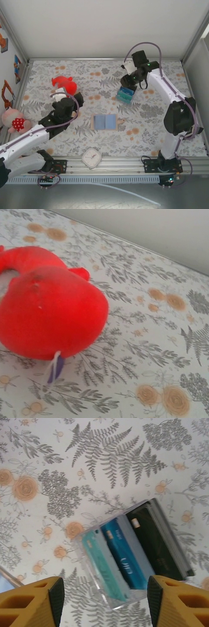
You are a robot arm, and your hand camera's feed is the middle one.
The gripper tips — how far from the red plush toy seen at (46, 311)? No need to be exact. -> 158 mm.
